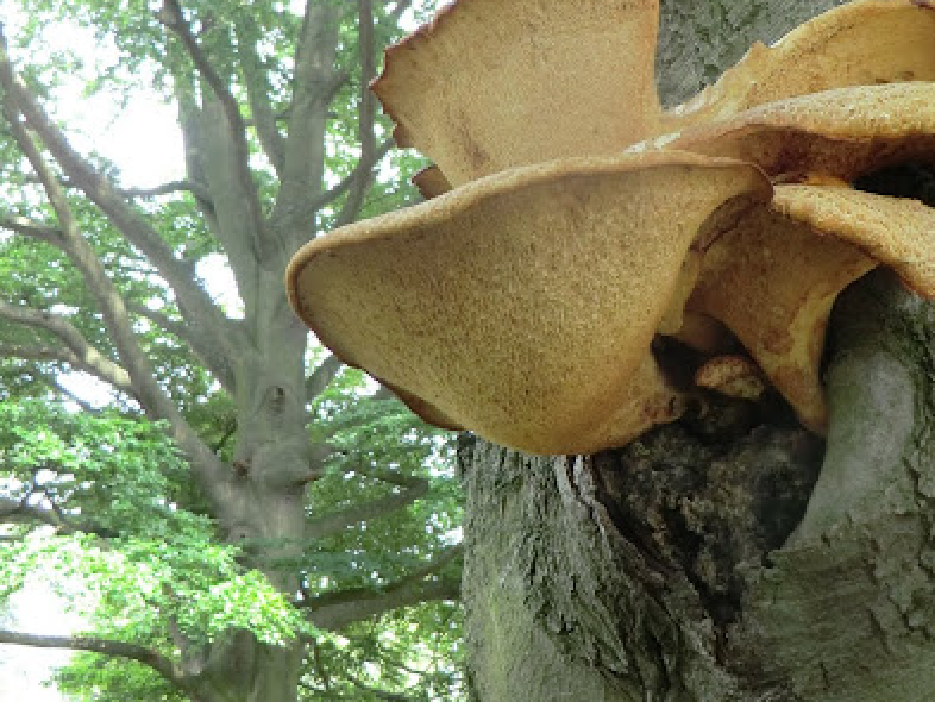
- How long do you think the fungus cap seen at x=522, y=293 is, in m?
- 0.32 m
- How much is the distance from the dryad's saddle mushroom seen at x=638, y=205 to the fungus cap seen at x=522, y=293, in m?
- 0.10 m
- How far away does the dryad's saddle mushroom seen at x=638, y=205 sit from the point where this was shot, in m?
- 1.39 m
